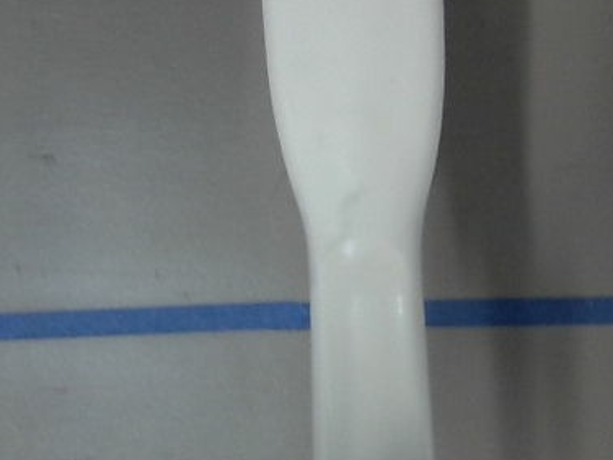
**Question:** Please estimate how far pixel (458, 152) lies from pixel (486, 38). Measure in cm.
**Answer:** 3.7 cm

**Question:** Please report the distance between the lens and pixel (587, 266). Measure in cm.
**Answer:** 25.1 cm

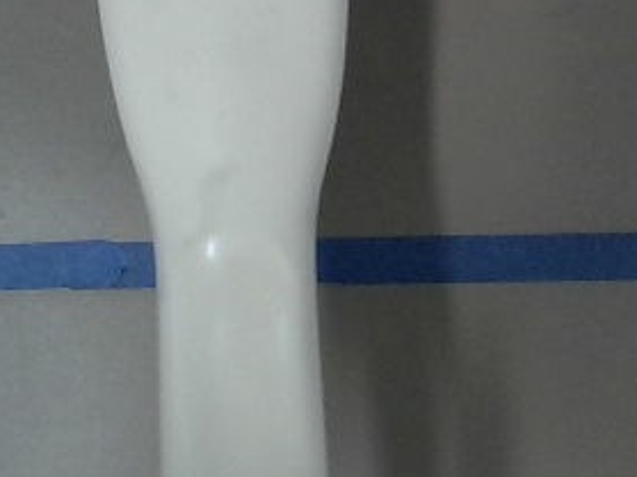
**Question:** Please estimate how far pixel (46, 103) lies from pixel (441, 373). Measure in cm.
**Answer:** 10.1 cm

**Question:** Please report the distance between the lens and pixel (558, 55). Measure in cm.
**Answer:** 22.6 cm

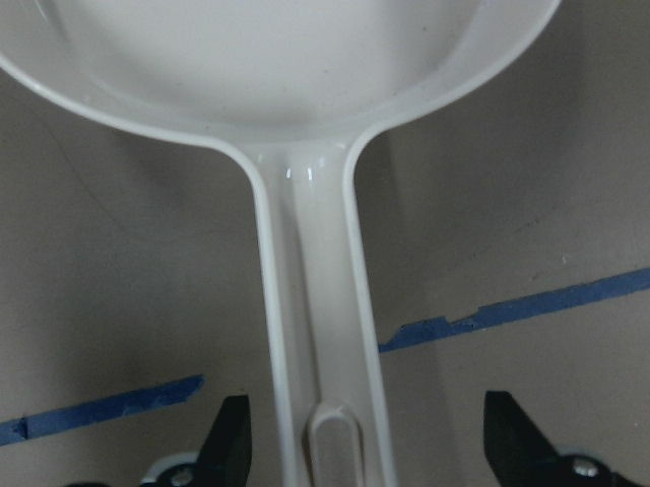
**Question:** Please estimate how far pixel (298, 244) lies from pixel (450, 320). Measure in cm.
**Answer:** 10.4 cm

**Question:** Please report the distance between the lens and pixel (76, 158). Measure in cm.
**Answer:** 19.5 cm

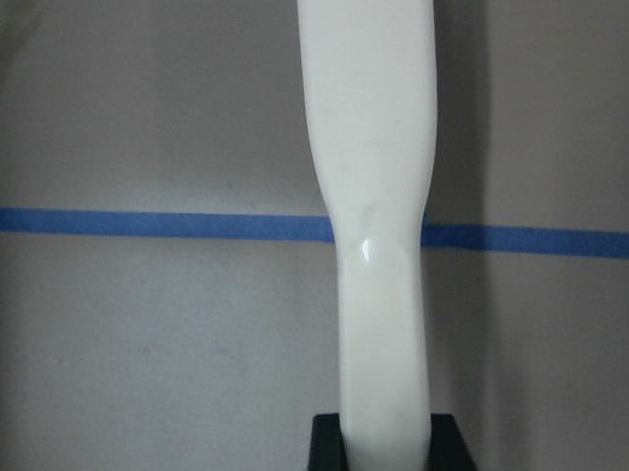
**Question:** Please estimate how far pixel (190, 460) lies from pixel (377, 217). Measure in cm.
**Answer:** 15.4 cm

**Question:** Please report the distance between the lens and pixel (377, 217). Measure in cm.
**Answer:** 15.9 cm

